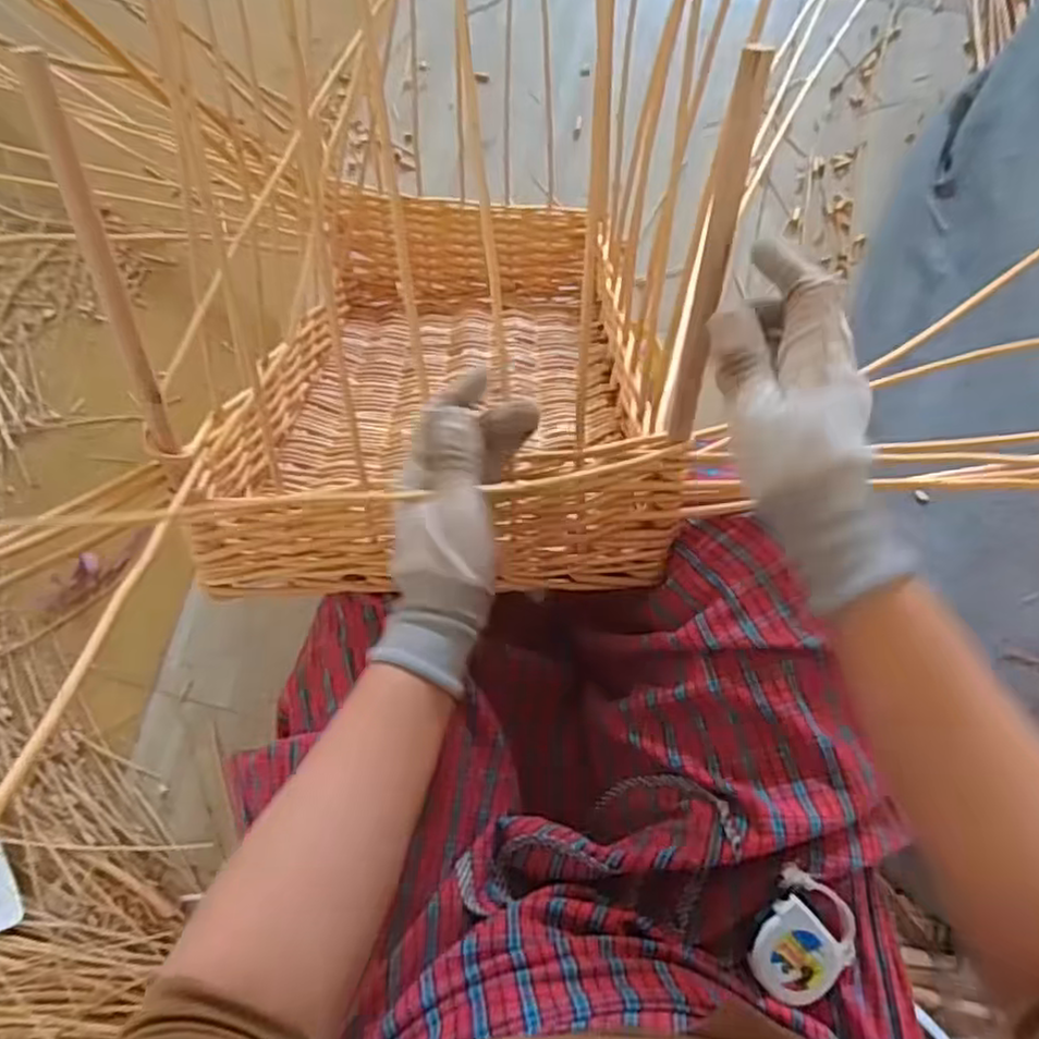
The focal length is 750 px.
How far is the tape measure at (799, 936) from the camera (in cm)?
45.5
